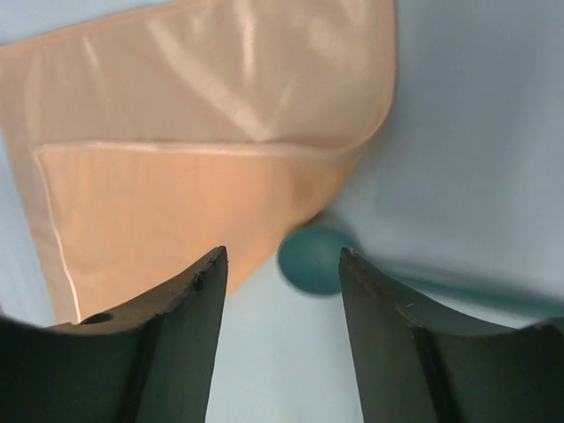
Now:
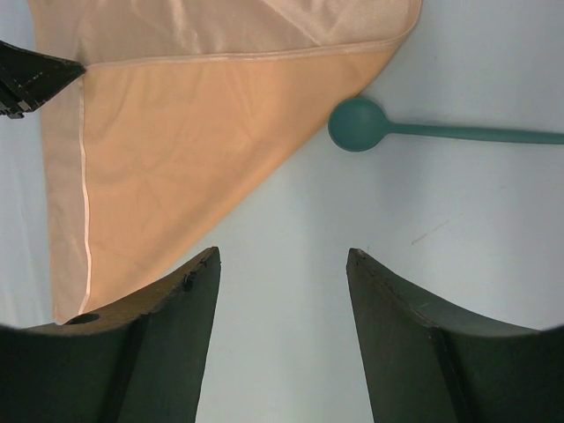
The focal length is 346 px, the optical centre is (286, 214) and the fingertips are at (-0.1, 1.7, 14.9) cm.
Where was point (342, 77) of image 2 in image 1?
[290, 190]
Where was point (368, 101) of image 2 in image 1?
[330, 231]
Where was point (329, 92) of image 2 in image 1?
[277, 207]
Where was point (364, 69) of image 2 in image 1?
[316, 184]
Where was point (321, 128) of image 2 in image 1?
[269, 257]
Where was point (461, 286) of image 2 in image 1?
out of view
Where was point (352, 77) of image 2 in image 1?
[304, 194]
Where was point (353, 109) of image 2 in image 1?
[309, 240]
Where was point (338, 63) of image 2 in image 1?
[283, 169]
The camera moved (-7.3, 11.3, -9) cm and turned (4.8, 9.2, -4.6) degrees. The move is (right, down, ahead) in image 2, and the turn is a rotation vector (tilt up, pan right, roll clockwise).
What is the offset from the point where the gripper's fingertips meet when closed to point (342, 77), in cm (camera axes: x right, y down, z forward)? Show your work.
In image 1: (290, 190)
Lens distortion: small
With the camera's turn undone = (290, 190) rotated by (-4.8, -9.2, 4.6) degrees = (235, 217)
Disparity in y = 217 - 77 = 140 px
Pixels from centre = 217 - 214 = 3 px
Depth = (focal length * move down - pixels from centre * move ahead) / disparity = (346 * 11.3 - 3 * (-9)) / 140 = (3909.8 - (-27)) / 140 = 3936.8 / 140 = 28.1 cm
Right of the camera = (x - centre x) * depth / focal length = (342 - 286) * 28.1 / 346 = 4.5 cm
Down from the camera = (y - centre y) * depth / focal length = (77 - 214) * 28.1 / 346 = -11.1 cm
From the fingertips = (right, down, depth) - fingertips = (4.5, -11.1, 28.1) - (-0.1, 1.7, 14.9) = (4.6, -12.8, 13.2) cm
Between the fingers? no
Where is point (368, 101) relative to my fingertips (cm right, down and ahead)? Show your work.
In image 1: (330, 231)
Lens distortion: small
With the camera's turn undone = (330, 231) rotated by (-4.8, -9.2, 4.6) degrees = (272, 261)
Disparity in y = 261 - 101 = 160 px
Pixels from centre = 261 - 214 = 47 px
Depth = (focal length * move down - pixels from centre * move ahead) / disparity = (346 * 11.3 - 47 * (-9)) / 160 = (3909.8 - (-423)) / 160 = 4332.8 / 160 = 27.1 cm
Right of the camera = (x - centre x) * depth / focal length = (368 - 286) * 27.1 / 346 = 6.4 cm
Down from the camera = (y - centre y) * depth / focal length = (101 - 214) * 27.1 / 346 = -8.9 cm
From the fingertips = (right, down, depth) - fingertips = (6.4, -8.9, 27.1) - (-0.1, 1.7, 14.9) = (6.5, -10.6, 12.2) cm
Between the fingers? no
